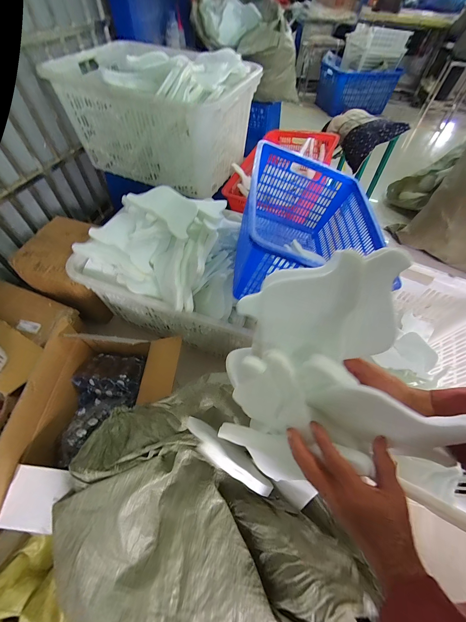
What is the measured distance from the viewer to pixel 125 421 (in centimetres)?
68.0

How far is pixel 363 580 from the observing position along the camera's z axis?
0.357 meters

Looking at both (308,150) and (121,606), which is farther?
(308,150)

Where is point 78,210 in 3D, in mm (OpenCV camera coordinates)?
(-870, -563, 1401)

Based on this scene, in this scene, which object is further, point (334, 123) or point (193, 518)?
point (334, 123)

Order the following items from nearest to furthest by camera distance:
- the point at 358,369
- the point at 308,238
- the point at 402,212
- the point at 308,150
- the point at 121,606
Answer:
the point at 358,369 < the point at 121,606 < the point at 308,238 < the point at 308,150 < the point at 402,212

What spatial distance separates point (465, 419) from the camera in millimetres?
270

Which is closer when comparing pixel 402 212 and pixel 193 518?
pixel 193 518

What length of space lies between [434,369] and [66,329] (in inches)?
53.78

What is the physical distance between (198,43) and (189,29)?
0.088 m

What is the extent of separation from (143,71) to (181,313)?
0.957 meters

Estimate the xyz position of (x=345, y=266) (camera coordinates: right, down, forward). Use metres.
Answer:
(0.144, -0.057, 0.319)

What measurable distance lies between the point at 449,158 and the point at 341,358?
210.8 cm

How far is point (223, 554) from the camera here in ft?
1.482

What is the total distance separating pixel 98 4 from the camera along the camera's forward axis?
3.786ft

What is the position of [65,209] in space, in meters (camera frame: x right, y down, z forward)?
(-0.899, -0.545, 1.336)

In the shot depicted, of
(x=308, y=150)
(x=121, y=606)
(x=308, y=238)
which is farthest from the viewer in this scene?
(x=308, y=150)

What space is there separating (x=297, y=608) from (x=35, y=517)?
0.618 m

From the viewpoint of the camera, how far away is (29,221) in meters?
1.184

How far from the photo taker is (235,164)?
1234 mm

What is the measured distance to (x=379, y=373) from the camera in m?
0.359

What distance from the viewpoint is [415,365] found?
1.031 meters

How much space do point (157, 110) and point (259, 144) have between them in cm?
40.2
